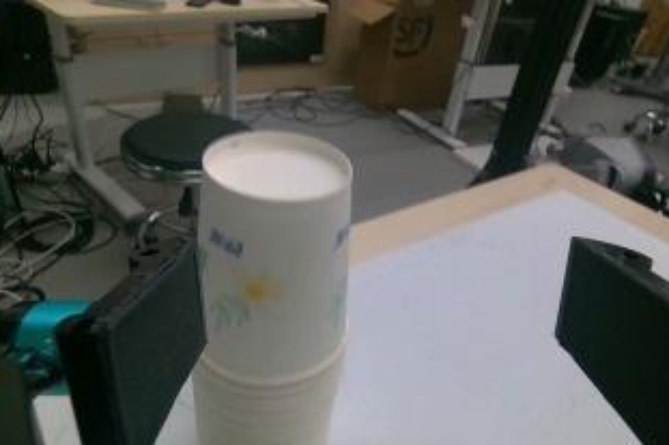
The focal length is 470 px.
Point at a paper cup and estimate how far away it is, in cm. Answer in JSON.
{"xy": [278, 177], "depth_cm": 16.7}
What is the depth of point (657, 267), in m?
0.49
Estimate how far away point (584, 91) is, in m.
3.42
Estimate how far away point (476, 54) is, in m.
2.10
